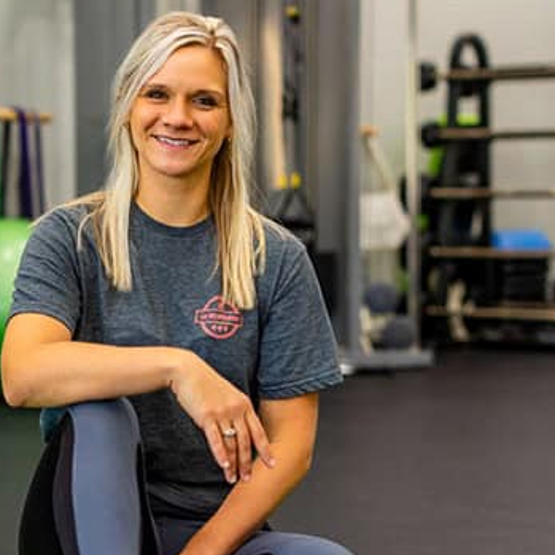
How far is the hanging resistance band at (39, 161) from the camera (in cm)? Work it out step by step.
Endpoints: (36, 118), (41, 215)
Physical size ≈ 35.5 cm
Size in the image = √((41 − 36)² + (215 − 118)²) = 97 px
Focal length ≈ 1570 px
Depth = focal length × physical size ÷ size in the image = 1570 × 35.5 ÷ 97 = 574.6 cm
